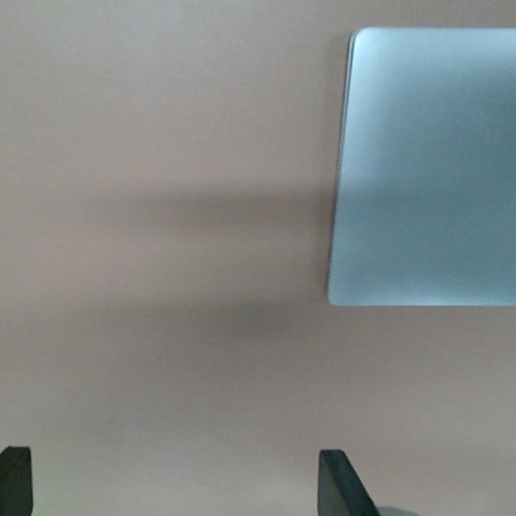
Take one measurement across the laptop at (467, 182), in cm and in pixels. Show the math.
Physical size ≈ 21.3 cm
Endpoints: (467, 29), (467, 305)
Size in pixels = 305 - 29 = 276 px
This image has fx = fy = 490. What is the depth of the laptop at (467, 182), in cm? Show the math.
Depth = focal length * physical size / size in pixels = 490 * 21.3 / 276 = 37.8 cm
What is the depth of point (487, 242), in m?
0.39
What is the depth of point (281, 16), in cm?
33.4
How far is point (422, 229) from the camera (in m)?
0.39
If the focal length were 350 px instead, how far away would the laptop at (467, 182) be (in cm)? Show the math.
Depth = focal length * physical size / size in pixels = 350 * 21.3 / 276 = 27.0 cm
